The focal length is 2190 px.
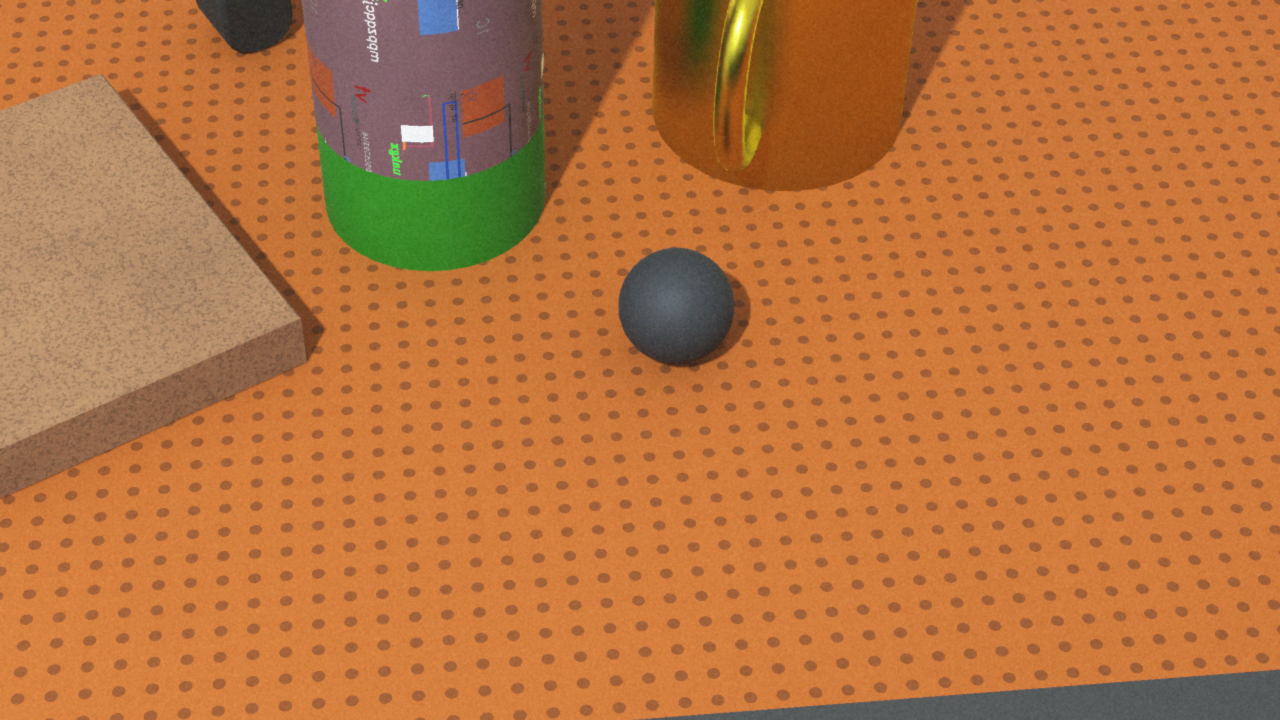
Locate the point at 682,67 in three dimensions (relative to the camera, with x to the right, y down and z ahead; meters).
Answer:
(0.014, -0.100, 0.746)

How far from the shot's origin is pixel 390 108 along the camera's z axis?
2.238ft

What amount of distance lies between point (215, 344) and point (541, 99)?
0.442 feet

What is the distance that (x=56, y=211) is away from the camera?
717 mm

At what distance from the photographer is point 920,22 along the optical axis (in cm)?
83.1

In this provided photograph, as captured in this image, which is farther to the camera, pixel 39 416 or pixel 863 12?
pixel 863 12

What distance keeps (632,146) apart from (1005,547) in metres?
0.214

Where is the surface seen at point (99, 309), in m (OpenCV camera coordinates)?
(-0.169, -0.016, 0.685)

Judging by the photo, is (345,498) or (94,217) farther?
(94,217)

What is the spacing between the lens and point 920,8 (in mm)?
838

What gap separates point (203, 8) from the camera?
80.9 centimetres

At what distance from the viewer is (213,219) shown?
2.347ft

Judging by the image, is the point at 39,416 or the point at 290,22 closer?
the point at 39,416

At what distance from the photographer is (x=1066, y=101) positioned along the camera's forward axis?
80.0 cm

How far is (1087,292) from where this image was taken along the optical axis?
729 millimetres

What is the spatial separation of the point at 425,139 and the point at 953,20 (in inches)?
9.56

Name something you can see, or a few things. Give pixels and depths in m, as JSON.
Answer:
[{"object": "ball", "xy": [676, 306], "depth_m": 0.676}]

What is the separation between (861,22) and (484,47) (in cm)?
12.9
